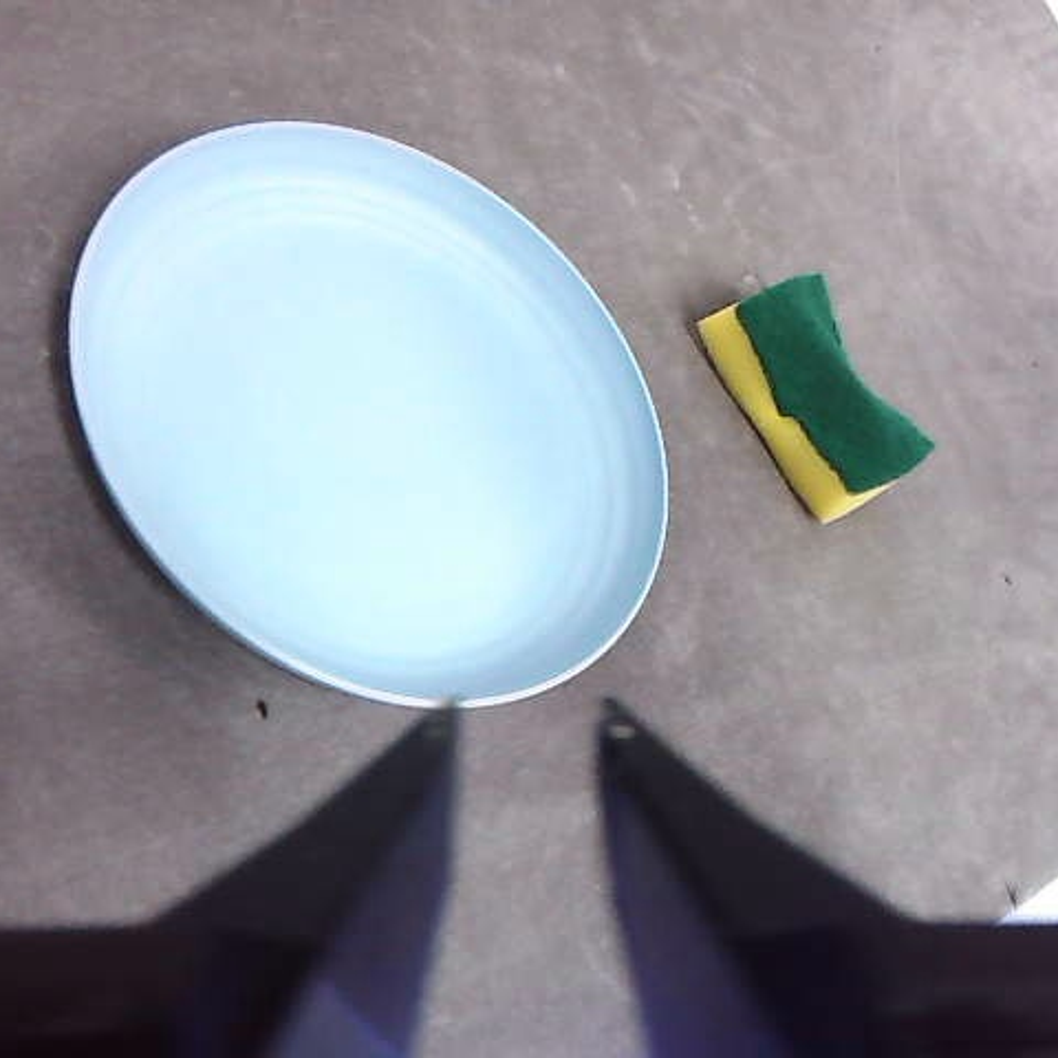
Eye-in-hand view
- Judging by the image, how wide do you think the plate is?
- 201 mm
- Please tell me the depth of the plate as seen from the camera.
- 329 mm
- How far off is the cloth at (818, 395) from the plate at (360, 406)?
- 211 mm
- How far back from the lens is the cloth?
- 435 mm
